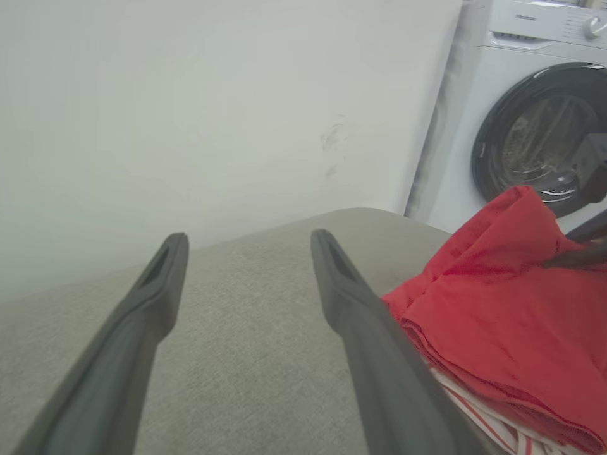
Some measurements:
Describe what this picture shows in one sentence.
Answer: Two dark gripper fingers reach over a grey surface beside a pale wall, with red fabric on the right and a white front-loading washing machine behind it.
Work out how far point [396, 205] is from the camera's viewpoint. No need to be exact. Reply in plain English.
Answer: The depth is 47 inches.
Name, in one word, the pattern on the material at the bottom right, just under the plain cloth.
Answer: Striped
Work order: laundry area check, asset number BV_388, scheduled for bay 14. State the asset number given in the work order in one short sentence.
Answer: The asset number is BV_388.
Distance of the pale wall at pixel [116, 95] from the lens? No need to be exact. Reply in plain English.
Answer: About 16 inches from the camera.
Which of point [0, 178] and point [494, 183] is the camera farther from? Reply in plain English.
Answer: Point [494, 183], by depth.
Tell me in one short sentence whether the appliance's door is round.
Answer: Yes, the appliance's door is round.
